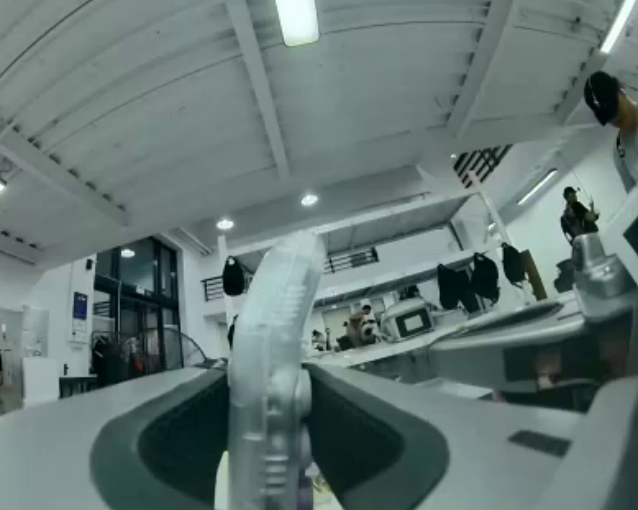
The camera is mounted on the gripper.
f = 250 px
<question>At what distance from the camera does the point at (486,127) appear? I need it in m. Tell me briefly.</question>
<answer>Its depth is about 2.54 metres.</answer>
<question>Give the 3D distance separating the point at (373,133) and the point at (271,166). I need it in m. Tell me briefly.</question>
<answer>They're about 1.07 metres apart.</answer>
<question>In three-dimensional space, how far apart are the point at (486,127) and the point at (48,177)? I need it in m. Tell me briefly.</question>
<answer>roughly 4.44 metres</answer>
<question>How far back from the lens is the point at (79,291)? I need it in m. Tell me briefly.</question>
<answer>Estimated at 2.85 metres.</answer>
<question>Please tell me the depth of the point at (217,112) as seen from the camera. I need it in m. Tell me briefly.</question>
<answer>Maybe 1.61 metres.</answer>
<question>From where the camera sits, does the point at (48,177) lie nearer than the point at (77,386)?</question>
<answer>Yes.</answer>
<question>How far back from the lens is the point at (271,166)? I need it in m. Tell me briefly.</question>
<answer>2.37 metres from the camera.</answer>
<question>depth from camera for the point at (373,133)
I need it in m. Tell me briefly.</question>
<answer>2.35 metres.</answer>
